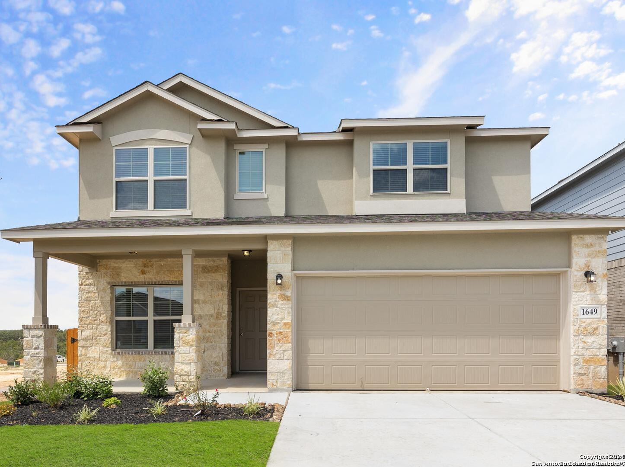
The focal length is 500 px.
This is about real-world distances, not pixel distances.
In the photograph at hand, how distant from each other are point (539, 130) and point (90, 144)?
11078 mm

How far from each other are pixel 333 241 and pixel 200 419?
14.5 feet

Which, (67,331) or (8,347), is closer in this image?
(67,331)

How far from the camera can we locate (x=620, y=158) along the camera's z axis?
1398 cm

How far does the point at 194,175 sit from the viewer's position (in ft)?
39.6

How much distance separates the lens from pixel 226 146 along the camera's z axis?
40.7 ft

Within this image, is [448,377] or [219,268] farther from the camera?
[219,268]

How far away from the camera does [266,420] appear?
778 cm

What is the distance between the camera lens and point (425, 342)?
34.1ft

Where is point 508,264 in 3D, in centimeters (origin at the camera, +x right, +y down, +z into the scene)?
(404, 64, 1035)

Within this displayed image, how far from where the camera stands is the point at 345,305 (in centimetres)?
1052

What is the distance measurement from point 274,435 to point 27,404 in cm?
524

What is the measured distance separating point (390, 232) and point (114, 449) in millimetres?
6110

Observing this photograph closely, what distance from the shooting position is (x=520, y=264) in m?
10.3

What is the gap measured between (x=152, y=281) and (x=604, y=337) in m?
10.4

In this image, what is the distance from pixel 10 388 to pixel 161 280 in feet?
14.1

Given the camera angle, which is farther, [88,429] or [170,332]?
[170,332]

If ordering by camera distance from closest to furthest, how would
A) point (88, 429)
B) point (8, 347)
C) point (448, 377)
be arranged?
point (88, 429)
point (448, 377)
point (8, 347)

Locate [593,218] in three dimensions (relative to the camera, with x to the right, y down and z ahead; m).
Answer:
(5.48, -0.29, 9.81)

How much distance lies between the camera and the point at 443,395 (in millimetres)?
9844

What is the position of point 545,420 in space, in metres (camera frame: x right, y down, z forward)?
(3.63, 2.91, 7.85)

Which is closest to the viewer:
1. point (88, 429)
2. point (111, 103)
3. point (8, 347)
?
point (88, 429)

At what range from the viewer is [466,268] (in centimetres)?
1038
